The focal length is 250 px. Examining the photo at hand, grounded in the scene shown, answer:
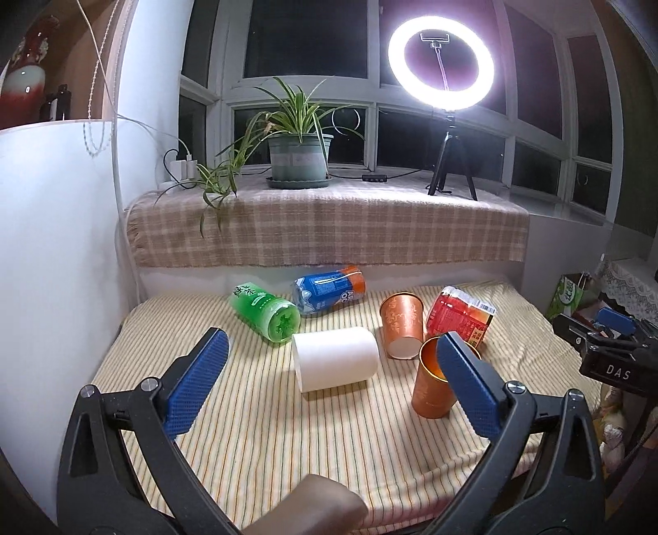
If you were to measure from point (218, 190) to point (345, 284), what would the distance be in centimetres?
27.7

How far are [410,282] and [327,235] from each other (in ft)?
0.701

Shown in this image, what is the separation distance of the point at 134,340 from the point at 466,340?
0.553 metres

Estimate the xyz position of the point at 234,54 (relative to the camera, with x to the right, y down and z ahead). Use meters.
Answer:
(-0.451, -0.985, 0.836)

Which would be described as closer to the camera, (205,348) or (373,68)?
(205,348)

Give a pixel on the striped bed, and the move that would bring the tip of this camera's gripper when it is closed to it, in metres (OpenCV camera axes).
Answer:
(255,445), offset (-0.081, 0.167, 0.085)

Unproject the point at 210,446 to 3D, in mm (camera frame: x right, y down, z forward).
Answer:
(-132, 206, 202)

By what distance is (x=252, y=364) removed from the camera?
333 mm

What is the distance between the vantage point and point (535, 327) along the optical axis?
0.376m

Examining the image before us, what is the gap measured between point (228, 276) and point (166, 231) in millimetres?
160

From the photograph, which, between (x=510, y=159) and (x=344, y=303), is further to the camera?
(x=510, y=159)

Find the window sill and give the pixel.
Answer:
(329, 222)

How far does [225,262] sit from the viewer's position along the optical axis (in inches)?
18.64

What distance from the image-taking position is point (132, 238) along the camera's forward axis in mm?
424

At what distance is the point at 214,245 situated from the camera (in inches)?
17.93

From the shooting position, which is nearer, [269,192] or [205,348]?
[205,348]

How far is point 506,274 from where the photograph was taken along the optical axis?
566 millimetres

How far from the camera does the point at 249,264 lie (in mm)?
482

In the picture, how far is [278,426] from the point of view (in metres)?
0.242
